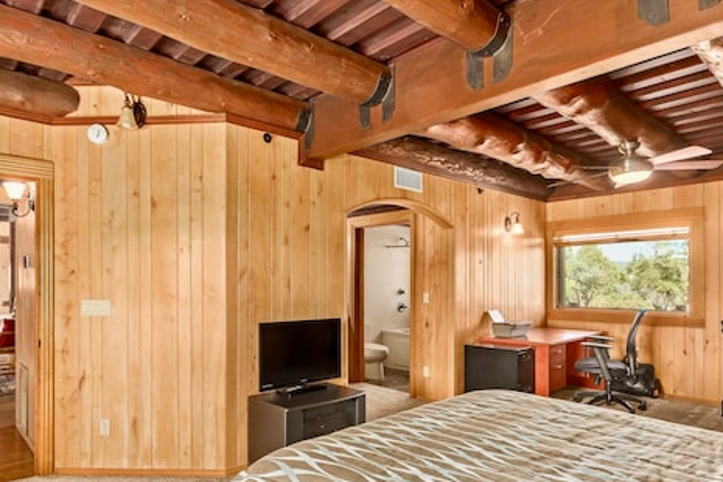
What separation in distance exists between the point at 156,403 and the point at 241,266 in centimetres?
117

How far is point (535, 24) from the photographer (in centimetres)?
240

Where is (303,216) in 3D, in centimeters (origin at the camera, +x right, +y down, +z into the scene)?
(-48, -19, 395)

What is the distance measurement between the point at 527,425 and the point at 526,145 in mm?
2767

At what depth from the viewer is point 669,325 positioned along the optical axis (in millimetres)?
5675

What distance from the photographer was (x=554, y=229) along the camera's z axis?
21.8ft

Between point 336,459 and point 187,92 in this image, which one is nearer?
point 336,459

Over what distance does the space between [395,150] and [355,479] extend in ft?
10.4

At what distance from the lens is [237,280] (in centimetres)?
352

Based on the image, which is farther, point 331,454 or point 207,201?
point 207,201

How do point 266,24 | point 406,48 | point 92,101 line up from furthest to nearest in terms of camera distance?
point 92,101
point 406,48
point 266,24

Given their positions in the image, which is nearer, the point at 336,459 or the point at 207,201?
the point at 336,459

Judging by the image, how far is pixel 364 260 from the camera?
268 inches

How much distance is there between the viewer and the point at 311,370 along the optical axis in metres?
3.59

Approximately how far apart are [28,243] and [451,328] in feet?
13.9

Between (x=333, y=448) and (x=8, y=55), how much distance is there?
97.5 inches

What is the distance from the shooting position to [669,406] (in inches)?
202

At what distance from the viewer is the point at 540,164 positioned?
4.58m

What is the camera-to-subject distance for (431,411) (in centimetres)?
235

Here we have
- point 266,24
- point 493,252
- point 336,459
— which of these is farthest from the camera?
point 493,252

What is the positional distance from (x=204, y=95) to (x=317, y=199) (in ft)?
4.23

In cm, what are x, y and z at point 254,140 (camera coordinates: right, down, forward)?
(-83, -76, 369)

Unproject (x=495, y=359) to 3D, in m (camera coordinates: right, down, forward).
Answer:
(1.43, 1.29, 5.10)
